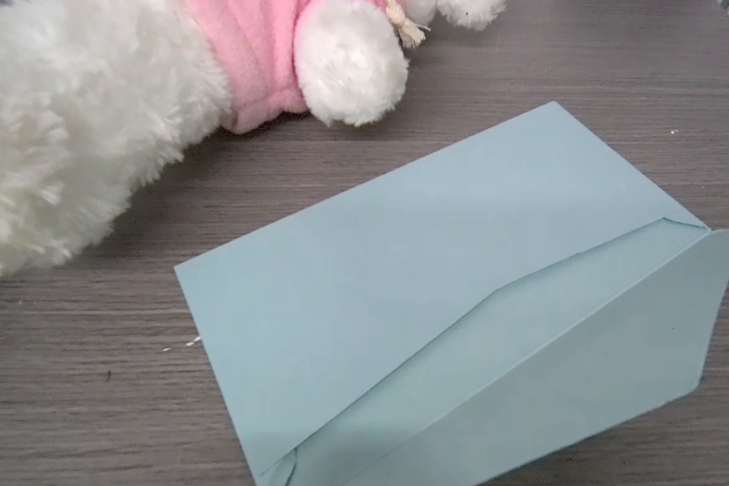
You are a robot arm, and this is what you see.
1. closer one? the teddy bear / the pale blue envelope
The teddy bear.
2. How broad is the pale blue envelope? Say it as you would aloud.
One hundred thirty-eight millimetres.
3. The length of the pale blue envelope is what? Say it as you would aloud.
Two hundred nineteen millimetres.
